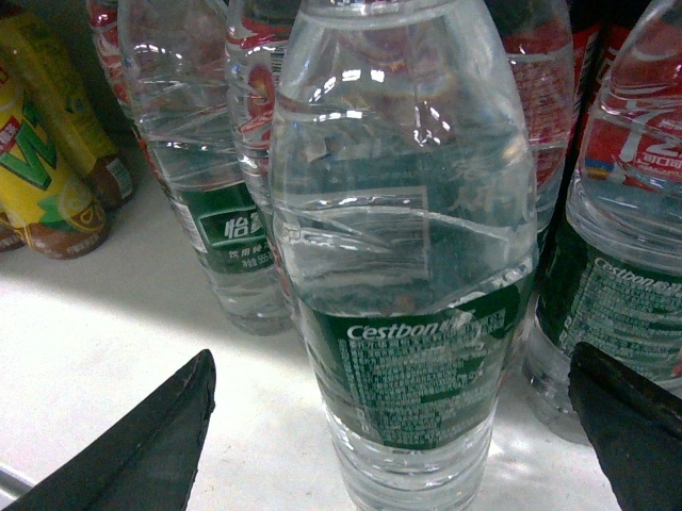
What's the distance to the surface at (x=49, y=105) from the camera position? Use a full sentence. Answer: In camera coordinates, the surface at (x=49, y=105) has a depth of 32.7 centimeters.
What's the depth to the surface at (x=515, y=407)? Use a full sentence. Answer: From where the picture was taken, the surface at (x=515, y=407) is about 22.1 centimeters away.
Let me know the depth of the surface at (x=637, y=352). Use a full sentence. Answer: The camera sees the surface at (x=637, y=352) at a depth of 14.8 centimeters.
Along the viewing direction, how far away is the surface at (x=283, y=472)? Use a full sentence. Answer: The camera is separated from the surface at (x=283, y=472) by 21.3 centimeters.
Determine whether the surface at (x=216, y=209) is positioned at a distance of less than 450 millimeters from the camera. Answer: Yes.
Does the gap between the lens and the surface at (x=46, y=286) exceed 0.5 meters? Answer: No.
